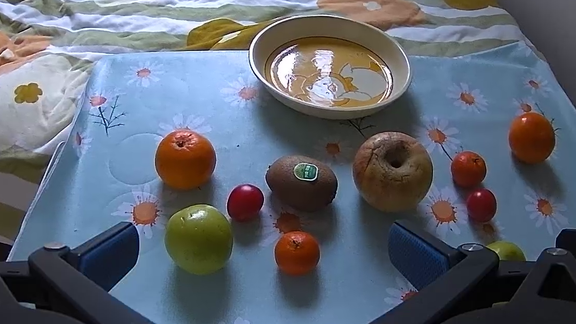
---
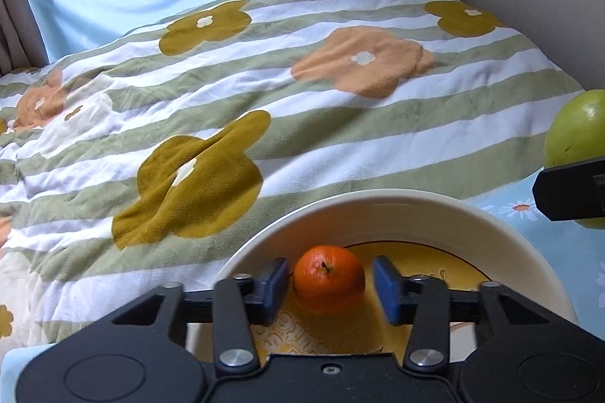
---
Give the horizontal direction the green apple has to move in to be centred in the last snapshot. left
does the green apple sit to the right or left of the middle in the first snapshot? left
